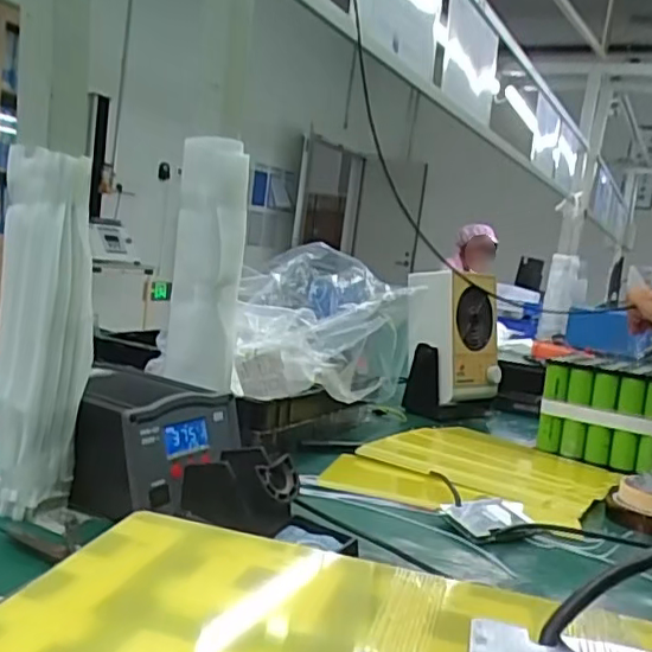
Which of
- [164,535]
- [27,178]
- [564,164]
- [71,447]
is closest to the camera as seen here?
[164,535]

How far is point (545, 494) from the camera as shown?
0.78m

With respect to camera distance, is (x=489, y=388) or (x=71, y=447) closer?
(x=71, y=447)

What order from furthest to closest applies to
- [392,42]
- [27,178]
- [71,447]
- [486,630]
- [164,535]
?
1. [392,42]
2. [71,447]
3. [27,178]
4. [164,535]
5. [486,630]

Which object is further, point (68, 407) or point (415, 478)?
point (415, 478)

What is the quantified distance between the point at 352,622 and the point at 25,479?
1.463 feet

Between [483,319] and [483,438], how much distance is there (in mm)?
243

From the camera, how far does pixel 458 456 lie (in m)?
0.89

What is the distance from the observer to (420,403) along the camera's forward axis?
1178mm

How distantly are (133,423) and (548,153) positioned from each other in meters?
2.10

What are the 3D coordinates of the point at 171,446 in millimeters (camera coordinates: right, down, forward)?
(-138, 107, 615)

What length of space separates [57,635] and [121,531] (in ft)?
0.23

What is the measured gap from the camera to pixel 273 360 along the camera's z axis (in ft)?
2.63

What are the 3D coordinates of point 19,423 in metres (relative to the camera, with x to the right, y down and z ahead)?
(-0.256, 0.082, 0.575)

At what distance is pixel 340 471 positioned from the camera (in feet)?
2.75

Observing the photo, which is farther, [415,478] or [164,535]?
[415,478]

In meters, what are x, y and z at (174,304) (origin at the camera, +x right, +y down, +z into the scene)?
(-0.168, -0.024, 0.764)

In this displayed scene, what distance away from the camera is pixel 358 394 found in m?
0.89

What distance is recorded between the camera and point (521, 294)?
281.1 centimetres

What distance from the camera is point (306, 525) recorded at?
0.59m

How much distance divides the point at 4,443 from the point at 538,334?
230.7cm

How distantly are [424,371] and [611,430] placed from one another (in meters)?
0.32

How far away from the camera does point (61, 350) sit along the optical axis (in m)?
0.59
